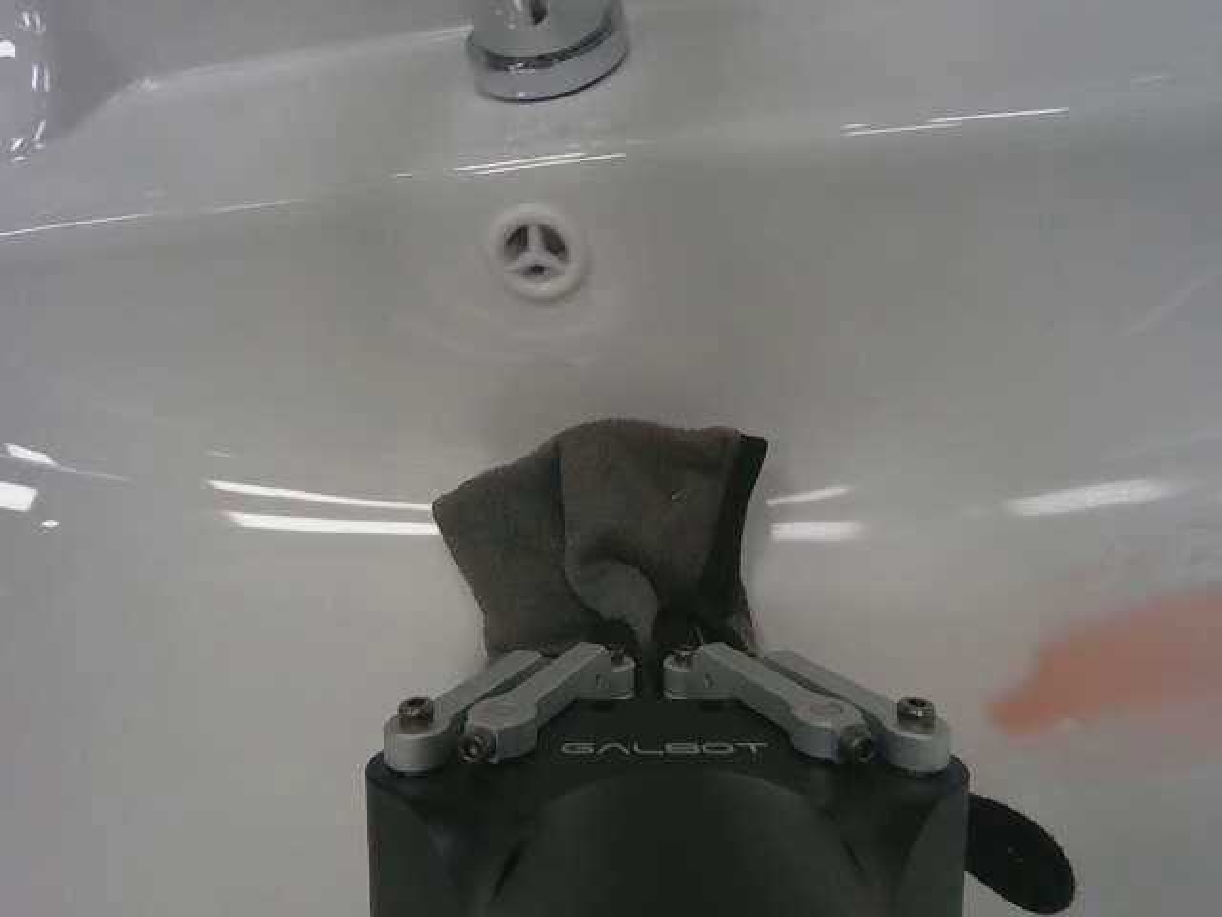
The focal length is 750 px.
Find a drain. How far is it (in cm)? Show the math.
Position in the image: (537, 253)
Opposite edges: (500, 217), (571, 289)
Size in pixels = √((571 − 500)² + (289 − 217)²) = 101 px
Real size ≈ 2.8 cm
Distance from the camera = focal length × real size ÷ size in pixels = 750 × 2.8 ÷ 101 = 20.8 cm
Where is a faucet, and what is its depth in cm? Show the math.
Position in the image: (531, 48)
Opposite edges: (466, 50), (627, 50)
Size in pixels = 627 − 466 = 161 px
Real size ≈ 5.0 cm
Distance from the camera = focal length × real size ÷ size in pixels = 750 × 5.0 ÷ 161 = 23.3 cm
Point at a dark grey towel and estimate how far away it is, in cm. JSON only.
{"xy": [604, 535], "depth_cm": 20.6}
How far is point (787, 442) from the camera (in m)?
0.23
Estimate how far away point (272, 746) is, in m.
0.25
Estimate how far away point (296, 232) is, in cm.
22.4
